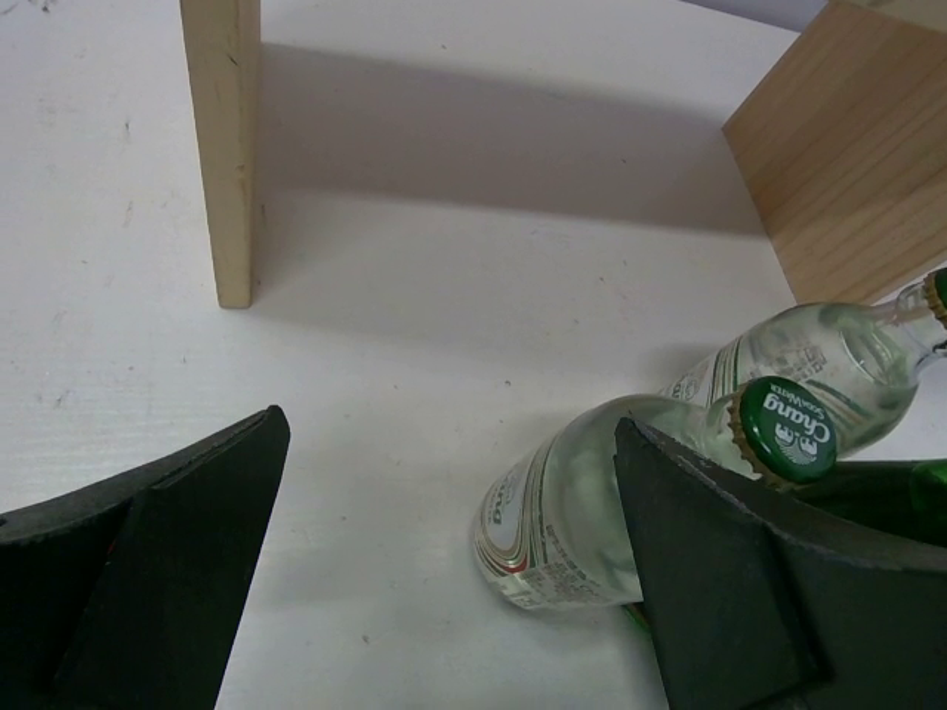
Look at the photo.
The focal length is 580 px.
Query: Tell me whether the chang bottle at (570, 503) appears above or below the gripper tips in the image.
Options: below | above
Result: below
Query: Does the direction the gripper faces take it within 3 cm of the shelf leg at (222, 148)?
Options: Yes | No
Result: No
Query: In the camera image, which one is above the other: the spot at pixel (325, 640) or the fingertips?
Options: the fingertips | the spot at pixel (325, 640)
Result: the fingertips
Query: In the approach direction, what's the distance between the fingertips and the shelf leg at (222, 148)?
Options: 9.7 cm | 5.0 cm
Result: 9.7 cm
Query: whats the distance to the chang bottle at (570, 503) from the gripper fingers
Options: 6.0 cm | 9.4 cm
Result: 6.0 cm
